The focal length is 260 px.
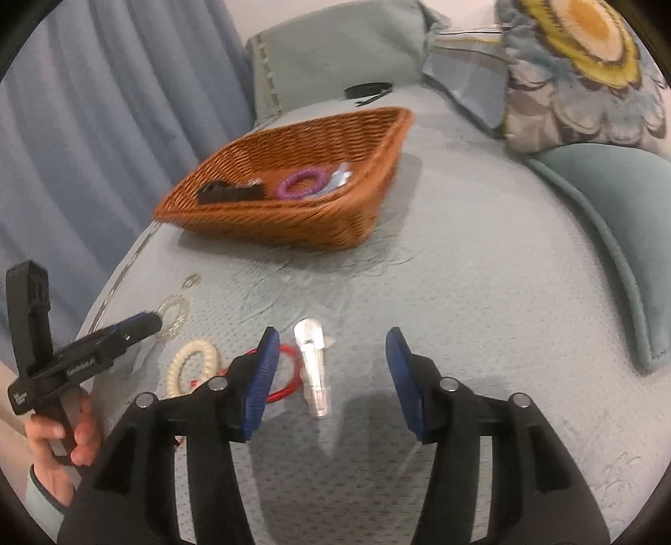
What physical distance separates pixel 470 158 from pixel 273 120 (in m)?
0.88

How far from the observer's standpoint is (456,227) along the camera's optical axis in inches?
7.47

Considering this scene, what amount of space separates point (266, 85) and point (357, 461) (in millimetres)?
1242

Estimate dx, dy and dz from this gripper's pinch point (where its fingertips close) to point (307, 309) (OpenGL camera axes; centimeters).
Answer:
(-1.9, 1.2, -4.3)

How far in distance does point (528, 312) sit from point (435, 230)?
0.10 m

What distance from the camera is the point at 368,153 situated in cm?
27.0

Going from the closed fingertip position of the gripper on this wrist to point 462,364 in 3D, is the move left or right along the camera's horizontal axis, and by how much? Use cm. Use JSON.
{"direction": "right", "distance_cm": 6.8}

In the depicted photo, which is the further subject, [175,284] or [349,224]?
[175,284]

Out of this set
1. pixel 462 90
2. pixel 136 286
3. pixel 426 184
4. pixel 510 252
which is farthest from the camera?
pixel 462 90

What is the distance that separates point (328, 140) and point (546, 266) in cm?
26.5

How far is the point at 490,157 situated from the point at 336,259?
9.81 inches

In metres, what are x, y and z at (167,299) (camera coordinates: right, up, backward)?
(-0.176, -0.028, -0.233)

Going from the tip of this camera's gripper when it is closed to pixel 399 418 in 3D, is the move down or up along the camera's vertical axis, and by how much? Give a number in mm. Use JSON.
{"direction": "down", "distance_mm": 36}

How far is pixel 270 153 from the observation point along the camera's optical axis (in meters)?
0.34

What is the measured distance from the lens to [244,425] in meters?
0.06

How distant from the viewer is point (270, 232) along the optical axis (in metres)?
0.20

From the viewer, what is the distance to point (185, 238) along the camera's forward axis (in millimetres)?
316

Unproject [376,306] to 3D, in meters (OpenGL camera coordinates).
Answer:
(0.027, -0.021, -0.160)

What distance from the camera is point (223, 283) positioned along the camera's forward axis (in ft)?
0.72

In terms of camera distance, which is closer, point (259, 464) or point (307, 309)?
point (259, 464)

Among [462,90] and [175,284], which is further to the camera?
[462,90]

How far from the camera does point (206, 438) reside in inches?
2.03

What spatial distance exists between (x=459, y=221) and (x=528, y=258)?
0.216 feet

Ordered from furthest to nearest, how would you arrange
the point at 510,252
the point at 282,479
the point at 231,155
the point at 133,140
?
the point at 133,140 > the point at 231,155 > the point at 510,252 > the point at 282,479

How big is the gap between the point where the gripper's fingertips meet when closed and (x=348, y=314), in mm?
35

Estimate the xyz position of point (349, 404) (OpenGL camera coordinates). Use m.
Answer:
(0.008, -0.069, -0.123)

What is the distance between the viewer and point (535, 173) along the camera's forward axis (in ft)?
0.73
